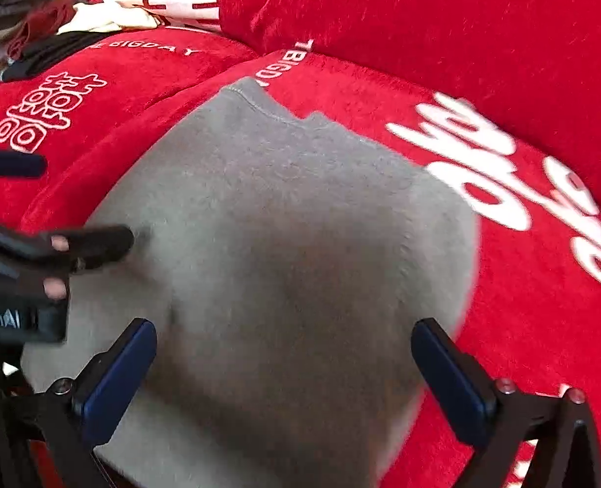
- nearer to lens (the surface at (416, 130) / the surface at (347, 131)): the surface at (347, 131)
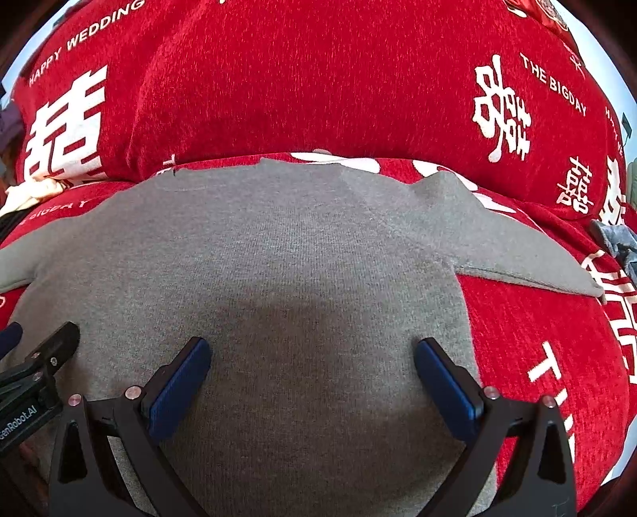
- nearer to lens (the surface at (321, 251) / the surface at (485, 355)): the surface at (485, 355)
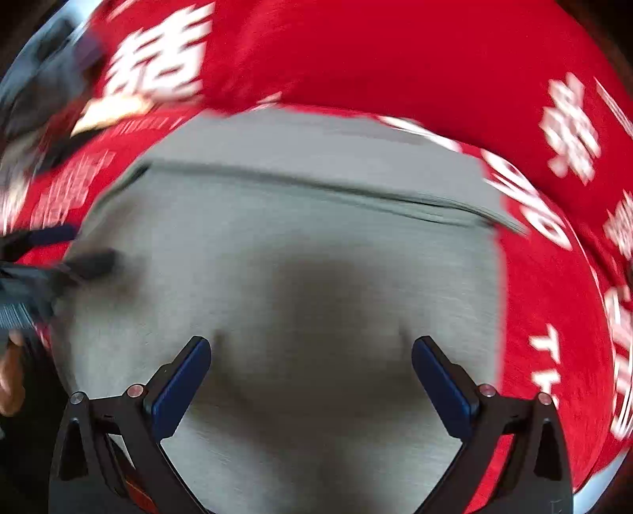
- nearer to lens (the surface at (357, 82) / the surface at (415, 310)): the surface at (415, 310)
